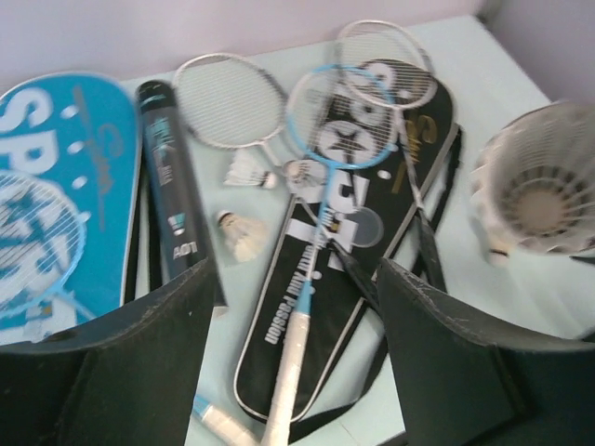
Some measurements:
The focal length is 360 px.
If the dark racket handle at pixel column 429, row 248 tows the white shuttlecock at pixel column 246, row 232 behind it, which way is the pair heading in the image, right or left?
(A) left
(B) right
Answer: B
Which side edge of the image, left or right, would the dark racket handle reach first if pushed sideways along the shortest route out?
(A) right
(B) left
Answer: A
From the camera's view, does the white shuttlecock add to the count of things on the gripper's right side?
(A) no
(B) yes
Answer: A
